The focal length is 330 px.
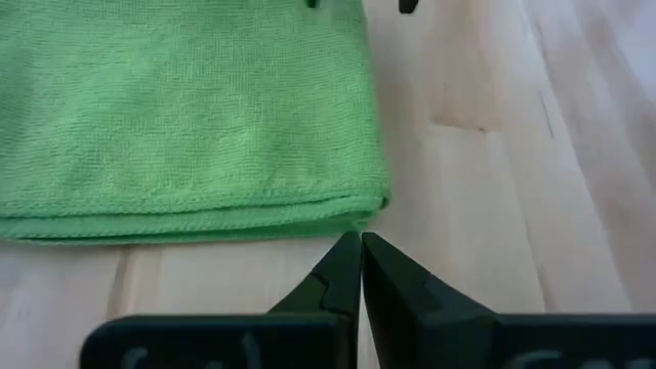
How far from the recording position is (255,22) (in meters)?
0.18

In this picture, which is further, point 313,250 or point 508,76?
point 508,76

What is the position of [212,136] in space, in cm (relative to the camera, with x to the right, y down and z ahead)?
(-5.6, -2.4, 15.6)

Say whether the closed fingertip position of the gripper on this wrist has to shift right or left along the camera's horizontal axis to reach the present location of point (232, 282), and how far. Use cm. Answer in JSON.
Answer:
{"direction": "left", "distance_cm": 5.2}

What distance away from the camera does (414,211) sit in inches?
6.52

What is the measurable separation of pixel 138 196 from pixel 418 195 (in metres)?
0.13

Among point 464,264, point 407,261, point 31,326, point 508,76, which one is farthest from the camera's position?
point 508,76

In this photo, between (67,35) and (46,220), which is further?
(67,35)

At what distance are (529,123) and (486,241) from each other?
0.09 metres

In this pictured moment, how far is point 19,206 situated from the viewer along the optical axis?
127 millimetres

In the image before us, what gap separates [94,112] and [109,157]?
25 mm

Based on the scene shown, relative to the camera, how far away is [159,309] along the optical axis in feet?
0.43

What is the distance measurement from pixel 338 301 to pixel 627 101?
10.71 inches

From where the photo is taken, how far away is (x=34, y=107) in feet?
0.50

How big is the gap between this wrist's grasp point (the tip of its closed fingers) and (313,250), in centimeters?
4.5

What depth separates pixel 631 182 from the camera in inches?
7.73

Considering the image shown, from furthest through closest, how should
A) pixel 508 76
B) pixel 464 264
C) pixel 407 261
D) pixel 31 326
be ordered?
1. pixel 508 76
2. pixel 464 264
3. pixel 31 326
4. pixel 407 261

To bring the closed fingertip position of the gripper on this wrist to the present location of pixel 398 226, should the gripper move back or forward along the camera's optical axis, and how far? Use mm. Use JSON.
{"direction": "forward", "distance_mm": 52}

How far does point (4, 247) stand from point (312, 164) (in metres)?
0.13

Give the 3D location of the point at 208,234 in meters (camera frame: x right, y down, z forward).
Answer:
(-0.054, 0.020, 0.145)

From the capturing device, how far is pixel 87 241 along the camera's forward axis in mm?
132

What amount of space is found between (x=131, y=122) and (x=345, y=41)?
0.383ft

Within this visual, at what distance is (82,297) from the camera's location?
0.13 meters

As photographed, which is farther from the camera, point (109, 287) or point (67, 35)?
point (67, 35)

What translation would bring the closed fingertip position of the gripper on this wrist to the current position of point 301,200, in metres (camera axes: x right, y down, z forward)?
(-0.023, -0.014, 0.035)

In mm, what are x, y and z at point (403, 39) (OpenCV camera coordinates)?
(47, -97, 216)

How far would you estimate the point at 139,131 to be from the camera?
5.99 inches
